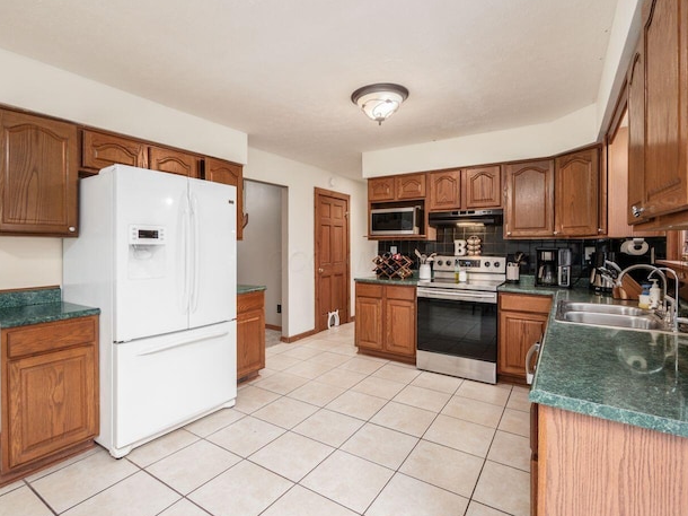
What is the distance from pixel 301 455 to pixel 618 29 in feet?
9.16

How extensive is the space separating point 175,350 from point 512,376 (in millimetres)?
2799

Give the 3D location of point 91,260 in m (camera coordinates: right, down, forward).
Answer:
(-1.59, 0.02, 2.25)

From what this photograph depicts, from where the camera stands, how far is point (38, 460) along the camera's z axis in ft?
6.46

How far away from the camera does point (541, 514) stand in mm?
998

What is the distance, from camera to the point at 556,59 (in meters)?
2.29

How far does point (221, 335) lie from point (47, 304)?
1133 mm

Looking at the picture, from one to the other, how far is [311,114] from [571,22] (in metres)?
1.92

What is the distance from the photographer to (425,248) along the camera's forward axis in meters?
4.30

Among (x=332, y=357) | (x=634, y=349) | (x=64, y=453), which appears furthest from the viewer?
(x=332, y=357)

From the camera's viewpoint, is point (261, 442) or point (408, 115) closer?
point (261, 442)

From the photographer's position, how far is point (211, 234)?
2595 mm

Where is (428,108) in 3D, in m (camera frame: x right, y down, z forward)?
(0.71, -1.25, 3.06)

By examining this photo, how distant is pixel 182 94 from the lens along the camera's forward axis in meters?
2.77

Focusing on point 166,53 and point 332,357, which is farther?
point 332,357

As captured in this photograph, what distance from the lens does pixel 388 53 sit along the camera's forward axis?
2219 mm

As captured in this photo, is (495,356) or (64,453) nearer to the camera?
(64,453)

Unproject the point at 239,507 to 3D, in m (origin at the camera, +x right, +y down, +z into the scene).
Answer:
(-0.50, 1.20, 1.72)

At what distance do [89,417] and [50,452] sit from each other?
0.23m

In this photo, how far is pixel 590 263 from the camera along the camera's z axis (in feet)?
11.0

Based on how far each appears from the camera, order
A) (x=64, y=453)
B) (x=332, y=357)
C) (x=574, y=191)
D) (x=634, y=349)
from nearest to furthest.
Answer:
(x=634, y=349), (x=64, y=453), (x=574, y=191), (x=332, y=357)

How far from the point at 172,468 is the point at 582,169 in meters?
3.72

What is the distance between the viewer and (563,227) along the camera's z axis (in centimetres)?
320
